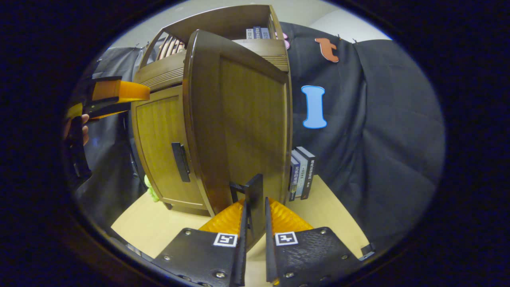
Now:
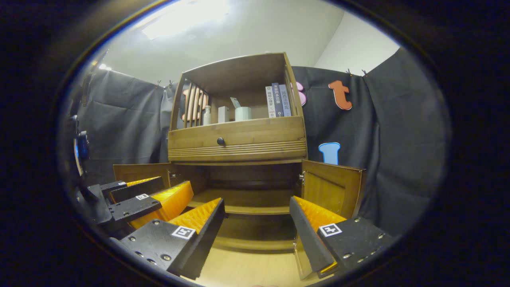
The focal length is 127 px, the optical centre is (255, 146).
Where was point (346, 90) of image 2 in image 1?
[333, 47]
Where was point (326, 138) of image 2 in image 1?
[309, 80]
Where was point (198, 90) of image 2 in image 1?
[175, 40]
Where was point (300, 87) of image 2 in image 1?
[285, 36]
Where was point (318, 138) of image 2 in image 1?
[301, 80]
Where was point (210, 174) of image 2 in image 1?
hidden
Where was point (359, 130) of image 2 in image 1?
[345, 83]
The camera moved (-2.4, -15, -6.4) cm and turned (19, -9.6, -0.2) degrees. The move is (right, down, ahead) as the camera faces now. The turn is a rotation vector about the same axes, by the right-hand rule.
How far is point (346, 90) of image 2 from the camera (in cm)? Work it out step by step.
In image 1: (333, 47)
Lens distortion: too large to triangulate
Depth: about 72.1 cm
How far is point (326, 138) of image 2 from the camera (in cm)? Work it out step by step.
In image 1: (309, 80)
Lens distortion: too large to triangulate
Depth: about 74.5 cm
